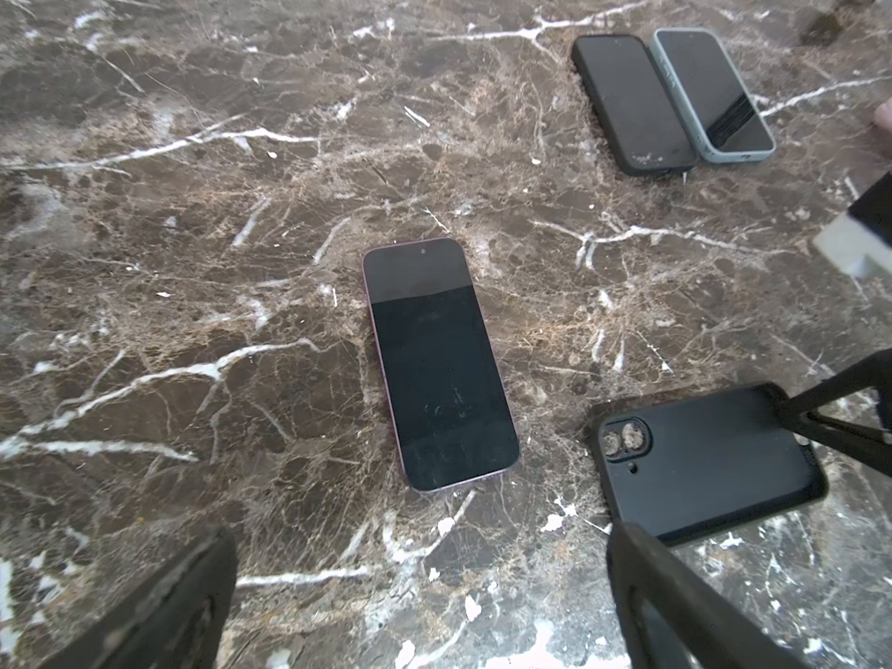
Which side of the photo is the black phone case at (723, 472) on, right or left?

right

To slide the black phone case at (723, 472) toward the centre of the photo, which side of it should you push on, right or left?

right

